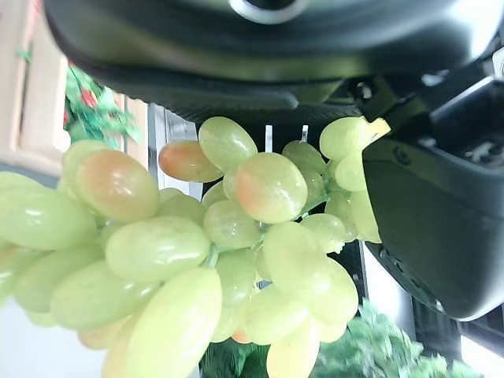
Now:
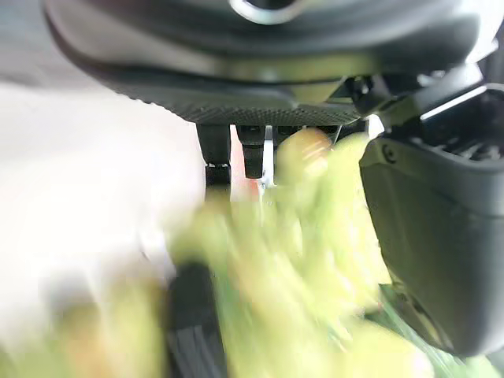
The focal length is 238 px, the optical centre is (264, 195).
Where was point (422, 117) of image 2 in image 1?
on the gripper
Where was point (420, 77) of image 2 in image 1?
on the gripper
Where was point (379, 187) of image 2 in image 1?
on the gripper
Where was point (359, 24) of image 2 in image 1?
on the gripper
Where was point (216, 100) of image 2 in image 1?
on the gripper
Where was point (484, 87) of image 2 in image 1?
on the gripper
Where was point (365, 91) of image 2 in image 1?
on the gripper
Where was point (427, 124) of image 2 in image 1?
on the gripper
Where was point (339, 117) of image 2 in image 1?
on the gripper
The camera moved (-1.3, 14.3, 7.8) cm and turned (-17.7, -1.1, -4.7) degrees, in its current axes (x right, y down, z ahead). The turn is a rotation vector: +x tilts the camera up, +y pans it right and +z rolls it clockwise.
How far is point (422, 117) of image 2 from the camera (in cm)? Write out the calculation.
In image 1: it moves with the camera, so can't triangulate
Depth by eye ≈ 5.0 cm
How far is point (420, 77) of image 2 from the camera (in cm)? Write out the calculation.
In image 1: it moves with the camera, so can't triangulate
Depth by eye ≈ 4.9 cm
